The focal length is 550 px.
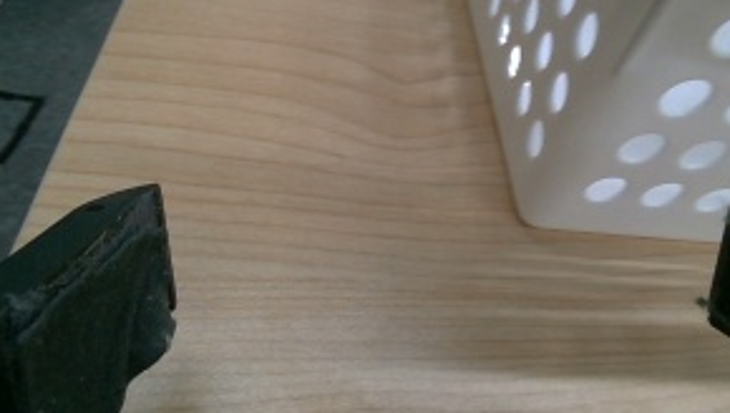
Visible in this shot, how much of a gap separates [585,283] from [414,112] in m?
0.07

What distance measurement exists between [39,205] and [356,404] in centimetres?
8.6

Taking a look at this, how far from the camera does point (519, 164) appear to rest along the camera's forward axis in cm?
14.5

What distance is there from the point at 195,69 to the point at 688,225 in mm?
145

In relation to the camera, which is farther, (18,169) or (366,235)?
(18,169)

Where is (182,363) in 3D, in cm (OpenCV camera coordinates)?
(-3.7, 3.2, 11.3)

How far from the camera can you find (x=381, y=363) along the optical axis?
0.389 feet

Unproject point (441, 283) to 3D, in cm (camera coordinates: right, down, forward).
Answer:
(1.9, 1.9, 13.3)

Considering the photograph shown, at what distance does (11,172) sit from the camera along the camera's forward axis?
0.86 meters

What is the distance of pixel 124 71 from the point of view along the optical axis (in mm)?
159

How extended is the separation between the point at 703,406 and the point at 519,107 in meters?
0.09

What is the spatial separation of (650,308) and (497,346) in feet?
0.15

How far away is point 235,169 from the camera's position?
0.14 m

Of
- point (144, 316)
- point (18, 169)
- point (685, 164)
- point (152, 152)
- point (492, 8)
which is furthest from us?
point (18, 169)

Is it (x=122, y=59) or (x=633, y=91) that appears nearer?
(x=633, y=91)

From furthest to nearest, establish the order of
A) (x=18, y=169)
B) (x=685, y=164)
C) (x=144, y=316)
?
(x=18, y=169), (x=685, y=164), (x=144, y=316)

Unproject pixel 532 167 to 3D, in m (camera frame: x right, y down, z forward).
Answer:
(0.043, -0.010, 0.138)

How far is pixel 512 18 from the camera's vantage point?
15.6 centimetres

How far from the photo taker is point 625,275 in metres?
0.14

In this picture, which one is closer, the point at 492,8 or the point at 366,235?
the point at 366,235

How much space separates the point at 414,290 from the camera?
13.1 centimetres

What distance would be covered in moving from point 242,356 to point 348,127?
0.07m

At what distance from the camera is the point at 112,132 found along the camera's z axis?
0.477ft
